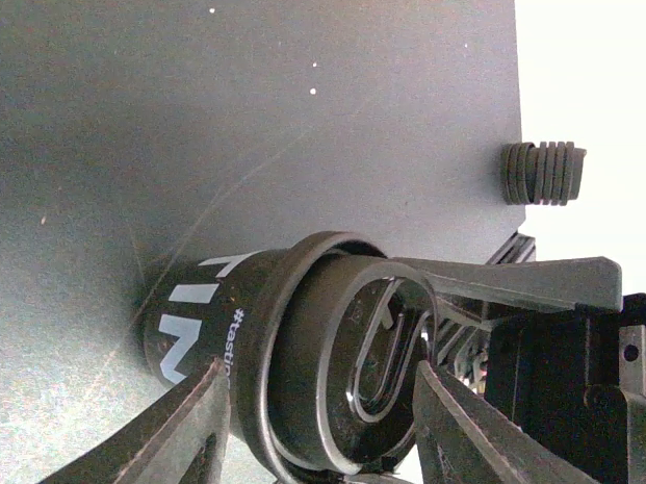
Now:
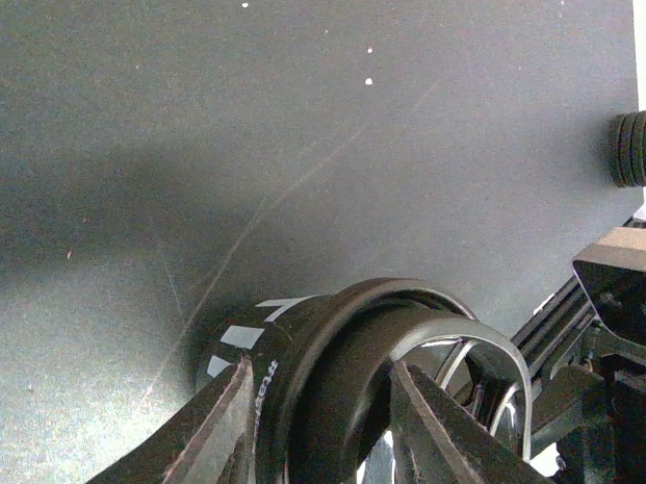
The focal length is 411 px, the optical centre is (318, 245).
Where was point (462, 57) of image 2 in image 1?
[388, 80]
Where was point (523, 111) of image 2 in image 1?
[435, 132]
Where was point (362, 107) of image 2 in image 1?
[307, 113]
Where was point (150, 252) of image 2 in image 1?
[118, 224]
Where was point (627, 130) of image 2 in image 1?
[514, 157]
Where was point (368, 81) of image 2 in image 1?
[312, 91]
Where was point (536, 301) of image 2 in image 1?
hidden
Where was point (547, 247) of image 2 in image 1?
[453, 250]
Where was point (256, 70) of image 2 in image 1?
[219, 69]
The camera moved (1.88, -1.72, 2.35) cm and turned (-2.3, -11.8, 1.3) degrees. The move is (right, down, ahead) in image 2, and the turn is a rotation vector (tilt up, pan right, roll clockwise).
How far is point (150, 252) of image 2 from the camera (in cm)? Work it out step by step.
In image 1: (118, 224)
Lens distortion: small
Corrected for the turn = (118, 224) rotated by (2.3, 11.8, -1.3) degrees = (213, 213)
Shift in x = 213 - 150 = 63 px
Pixels from centre = 213 - 318 = -105 px
Depth = (focal length * move right - pixels from centre * move ahead) / shift = (411 * 1.88 - (-105) * 2.35) / 63 = (772.68 - (-246.75)) / 63 = 1019.43 / 63 = 16.2 cm
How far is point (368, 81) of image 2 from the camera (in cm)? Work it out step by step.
In image 1: (312, 91)
Lens distortion: small
Corrected for the turn = (312, 91) rotated by (2.3, 11.8, -1.3) degrees = (394, 68)
Shift in x = 394 - 368 = 26 px
Pixels from centre = 394 - 318 = 76 px
Depth = (focal length * move right - pixels from centre * move ahead) / shift = (411 * 1.88 - 76 * 2.35) / 26 = (772.68 - 178.6) / 26 = 594.08 / 26 = 22.8 cm
